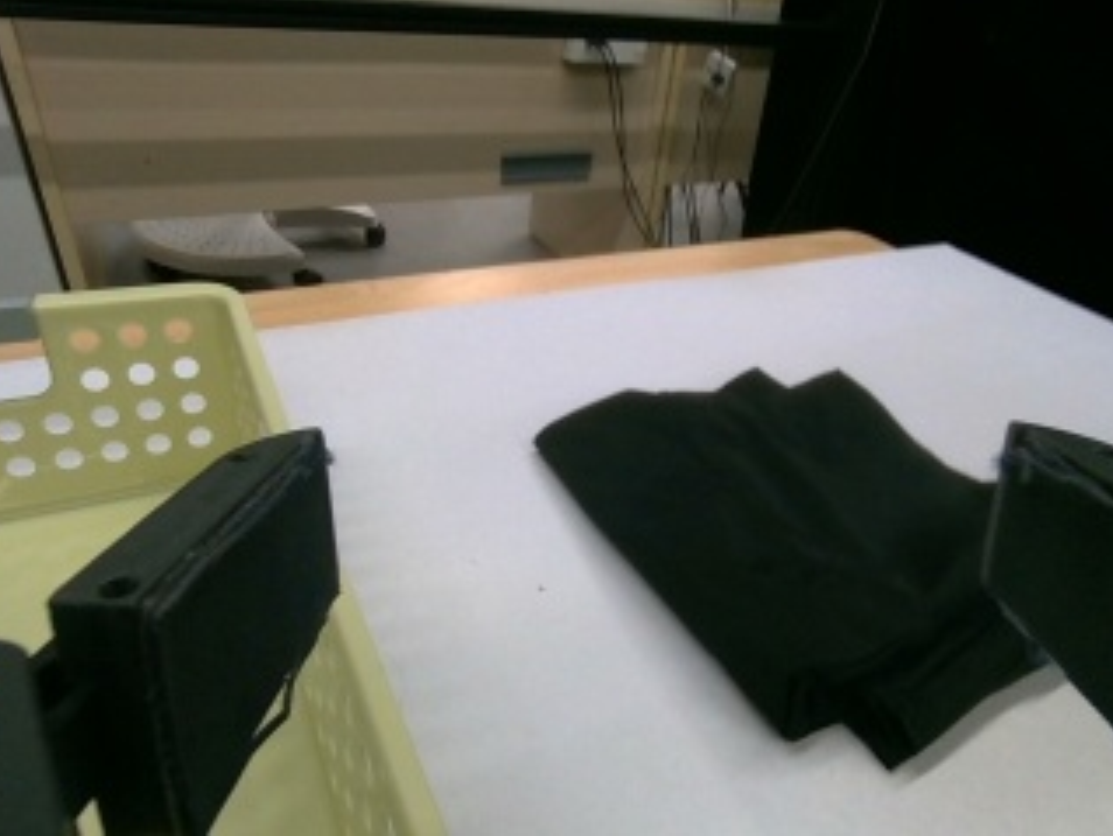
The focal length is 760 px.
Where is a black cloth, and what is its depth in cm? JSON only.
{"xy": [785, 515], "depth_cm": 31.2}
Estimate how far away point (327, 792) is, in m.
0.211
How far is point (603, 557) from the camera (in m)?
0.302
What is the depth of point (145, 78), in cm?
117.9
